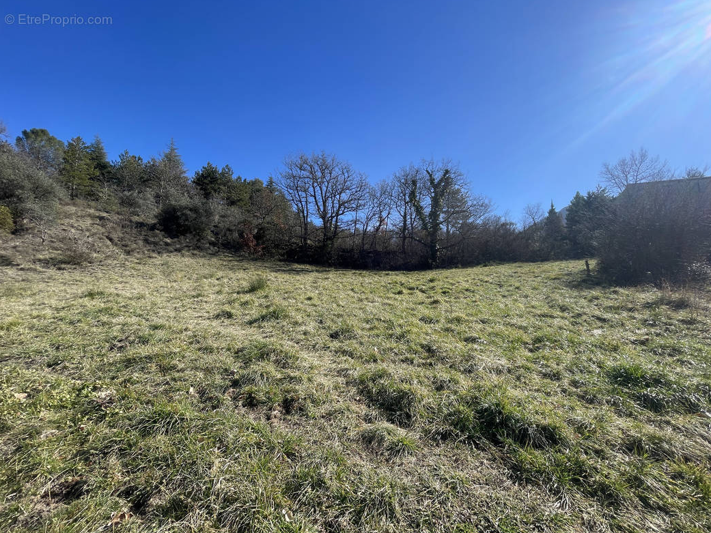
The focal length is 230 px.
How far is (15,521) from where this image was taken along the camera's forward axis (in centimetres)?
154

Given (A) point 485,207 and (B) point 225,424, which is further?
(A) point 485,207

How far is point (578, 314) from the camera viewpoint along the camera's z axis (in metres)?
6.06

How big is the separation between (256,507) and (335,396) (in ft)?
4.76

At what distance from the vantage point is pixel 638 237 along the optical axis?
10.2 m

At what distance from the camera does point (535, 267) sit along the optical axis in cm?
1607

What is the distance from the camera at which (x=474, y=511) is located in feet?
5.54

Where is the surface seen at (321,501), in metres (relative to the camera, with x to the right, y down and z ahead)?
(-0.25, 1.76, 1.74)

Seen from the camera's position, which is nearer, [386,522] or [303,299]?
[386,522]

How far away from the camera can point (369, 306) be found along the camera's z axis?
701cm

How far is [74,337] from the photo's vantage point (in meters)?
4.14

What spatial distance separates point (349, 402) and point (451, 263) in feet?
69.6

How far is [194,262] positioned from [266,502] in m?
16.9

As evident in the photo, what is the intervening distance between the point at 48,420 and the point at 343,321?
430cm

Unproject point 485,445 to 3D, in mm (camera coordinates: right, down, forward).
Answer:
(1284, 1776, 2279)

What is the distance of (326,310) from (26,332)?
5.61 metres

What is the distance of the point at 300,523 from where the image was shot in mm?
1598

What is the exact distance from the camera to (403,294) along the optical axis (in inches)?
349

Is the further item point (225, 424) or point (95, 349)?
point (95, 349)

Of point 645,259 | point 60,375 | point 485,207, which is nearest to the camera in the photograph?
point 60,375

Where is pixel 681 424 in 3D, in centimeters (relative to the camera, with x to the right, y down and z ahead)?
(349, 170, 245)

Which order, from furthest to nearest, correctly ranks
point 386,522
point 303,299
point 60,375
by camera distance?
1. point 303,299
2. point 60,375
3. point 386,522

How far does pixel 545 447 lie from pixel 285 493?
7.93 feet
